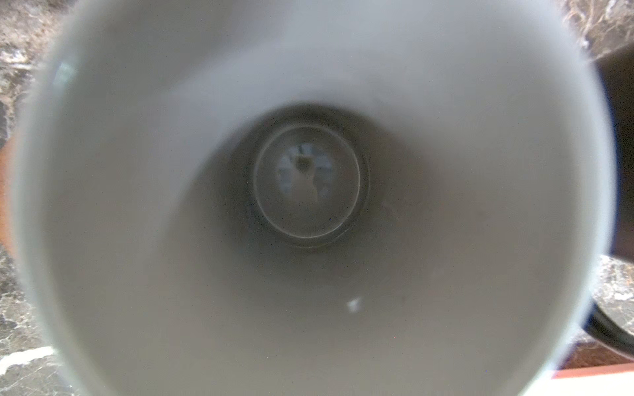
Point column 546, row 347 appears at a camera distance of 34 mm.
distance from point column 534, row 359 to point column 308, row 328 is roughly 46 mm
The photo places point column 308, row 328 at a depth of 62 mm.
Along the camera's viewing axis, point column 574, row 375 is 165 mm out.
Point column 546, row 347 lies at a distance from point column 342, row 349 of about 37 mm.
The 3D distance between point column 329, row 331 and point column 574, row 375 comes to 234 mm.
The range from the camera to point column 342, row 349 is 54 mm.
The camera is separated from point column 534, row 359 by 34 mm.
